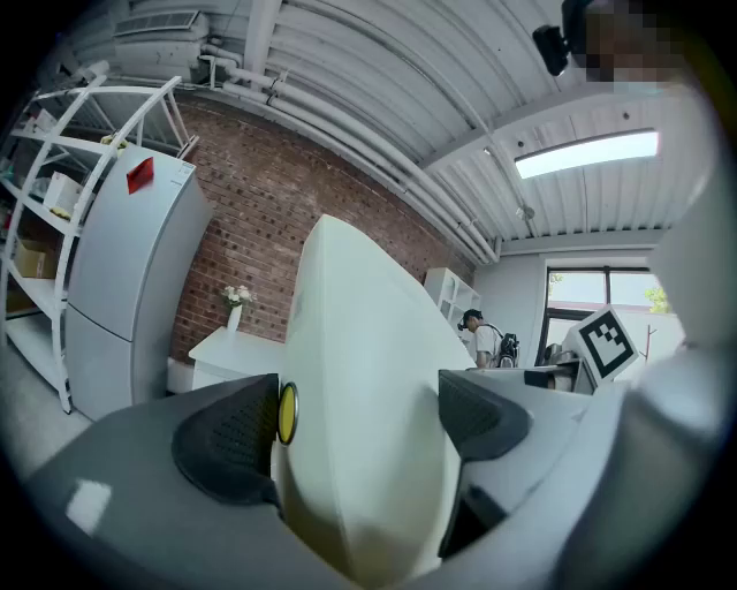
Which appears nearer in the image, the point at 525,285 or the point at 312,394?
the point at 312,394

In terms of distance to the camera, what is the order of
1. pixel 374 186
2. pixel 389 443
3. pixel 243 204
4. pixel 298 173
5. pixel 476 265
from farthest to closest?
pixel 476 265 > pixel 374 186 > pixel 298 173 > pixel 243 204 > pixel 389 443

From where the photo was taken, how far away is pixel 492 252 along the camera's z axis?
7.029ft

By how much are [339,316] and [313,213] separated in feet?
5.004

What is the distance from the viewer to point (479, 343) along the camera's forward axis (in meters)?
1.306

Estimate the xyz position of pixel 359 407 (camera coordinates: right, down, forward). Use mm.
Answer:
(-3, 48, 65)

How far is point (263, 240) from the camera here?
1.191m

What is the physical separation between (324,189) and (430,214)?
1233mm

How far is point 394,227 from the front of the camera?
1.807 meters

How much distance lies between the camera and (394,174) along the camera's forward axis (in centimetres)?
149.6

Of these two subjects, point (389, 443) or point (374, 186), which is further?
point (374, 186)

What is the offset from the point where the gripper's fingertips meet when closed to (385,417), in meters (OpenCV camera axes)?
(0.000, 0.002, -0.042)

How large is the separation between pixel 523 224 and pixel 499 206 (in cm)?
49.7

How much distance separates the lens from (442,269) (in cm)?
181.3

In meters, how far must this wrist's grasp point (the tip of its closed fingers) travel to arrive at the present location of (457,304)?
2.170

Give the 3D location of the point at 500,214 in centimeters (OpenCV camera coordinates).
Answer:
(180.8, -106.1, 189.4)

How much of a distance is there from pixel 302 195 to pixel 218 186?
694 mm

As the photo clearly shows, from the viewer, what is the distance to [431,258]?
2112mm

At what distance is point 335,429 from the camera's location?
54 millimetres

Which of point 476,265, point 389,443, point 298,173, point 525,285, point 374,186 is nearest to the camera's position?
point 389,443

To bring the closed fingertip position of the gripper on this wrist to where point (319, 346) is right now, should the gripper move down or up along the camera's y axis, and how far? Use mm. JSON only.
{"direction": "up", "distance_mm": 30}

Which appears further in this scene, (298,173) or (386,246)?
(386,246)

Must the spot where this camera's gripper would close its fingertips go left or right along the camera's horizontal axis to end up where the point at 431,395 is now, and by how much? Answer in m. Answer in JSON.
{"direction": "right", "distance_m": 0.032}

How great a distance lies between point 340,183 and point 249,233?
93.3 cm

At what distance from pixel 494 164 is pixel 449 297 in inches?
60.29

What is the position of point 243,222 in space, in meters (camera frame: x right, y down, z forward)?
(-0.933, -0.534, 1.106)

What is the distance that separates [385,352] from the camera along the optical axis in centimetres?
9.5
